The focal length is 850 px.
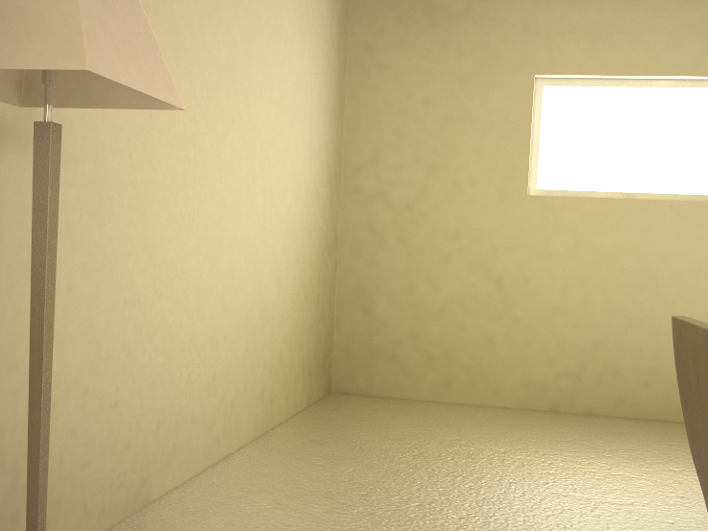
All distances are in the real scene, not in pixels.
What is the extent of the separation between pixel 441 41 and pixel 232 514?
395 cm

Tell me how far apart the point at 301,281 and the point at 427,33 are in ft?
6.92

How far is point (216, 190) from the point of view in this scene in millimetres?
4020

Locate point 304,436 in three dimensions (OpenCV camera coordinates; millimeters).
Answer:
(-287, 984, 4878)

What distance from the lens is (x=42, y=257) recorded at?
2122mm

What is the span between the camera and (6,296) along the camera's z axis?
8.24 feet

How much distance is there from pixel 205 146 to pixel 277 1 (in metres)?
1.28

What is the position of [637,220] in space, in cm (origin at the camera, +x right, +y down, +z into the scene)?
(196, -31, 586)

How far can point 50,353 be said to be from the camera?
215cm

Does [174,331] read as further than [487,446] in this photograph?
No

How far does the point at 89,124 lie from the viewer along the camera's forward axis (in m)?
2.91

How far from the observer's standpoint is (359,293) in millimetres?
6308

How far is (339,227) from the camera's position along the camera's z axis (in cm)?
634

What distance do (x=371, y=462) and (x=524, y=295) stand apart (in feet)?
7.17

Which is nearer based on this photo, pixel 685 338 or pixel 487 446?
pixel 685 338

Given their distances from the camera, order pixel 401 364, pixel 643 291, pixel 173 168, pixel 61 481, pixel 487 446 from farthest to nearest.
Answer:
pixel 401 364, pixel 643 291, pixel 487 446, pixel 173 168, pixel 61 481

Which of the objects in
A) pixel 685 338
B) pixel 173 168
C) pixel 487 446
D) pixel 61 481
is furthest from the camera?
pixel 487 446

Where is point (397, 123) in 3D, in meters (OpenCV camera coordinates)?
(0.32, -1.03, 6.24)

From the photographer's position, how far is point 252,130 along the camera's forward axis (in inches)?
175

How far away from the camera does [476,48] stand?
6.10 meters

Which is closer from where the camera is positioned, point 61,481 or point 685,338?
point 685,338

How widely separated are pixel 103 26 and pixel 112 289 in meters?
1.33

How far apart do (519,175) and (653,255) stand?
3.56ft
